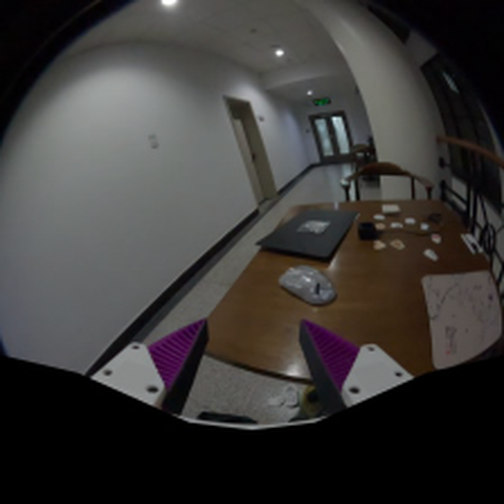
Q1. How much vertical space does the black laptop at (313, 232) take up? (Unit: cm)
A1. 1.5 cm

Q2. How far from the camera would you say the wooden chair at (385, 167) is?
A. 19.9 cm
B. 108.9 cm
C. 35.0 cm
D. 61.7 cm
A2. B. 108.9 cm

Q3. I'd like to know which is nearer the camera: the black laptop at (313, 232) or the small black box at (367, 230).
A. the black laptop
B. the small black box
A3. B. the small black box

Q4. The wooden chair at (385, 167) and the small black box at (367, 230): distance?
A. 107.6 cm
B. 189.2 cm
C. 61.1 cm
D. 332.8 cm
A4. A. 107.6 cm

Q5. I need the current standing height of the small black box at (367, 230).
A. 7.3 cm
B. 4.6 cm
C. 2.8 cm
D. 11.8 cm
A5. C. 2.8 cm

